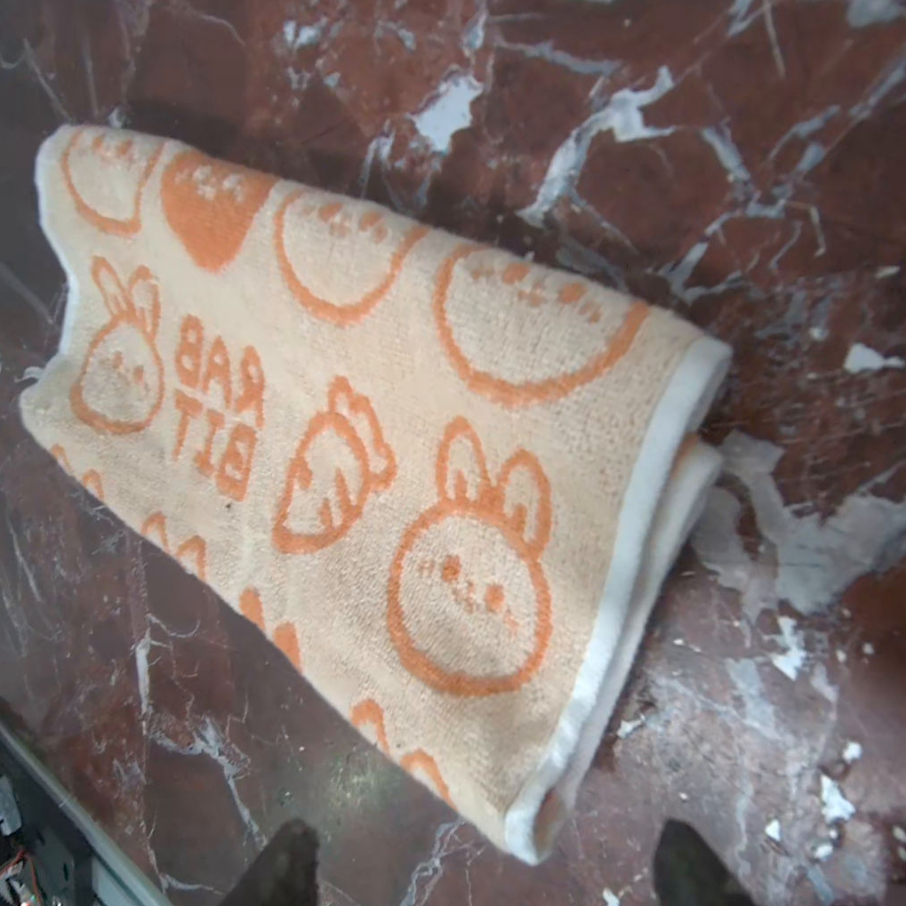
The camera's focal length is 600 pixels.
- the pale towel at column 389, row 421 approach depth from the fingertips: 10 cm
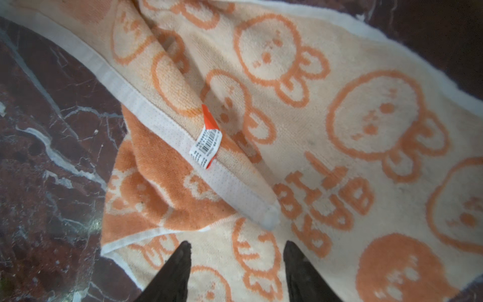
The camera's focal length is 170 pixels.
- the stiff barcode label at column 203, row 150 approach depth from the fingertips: 4 cm
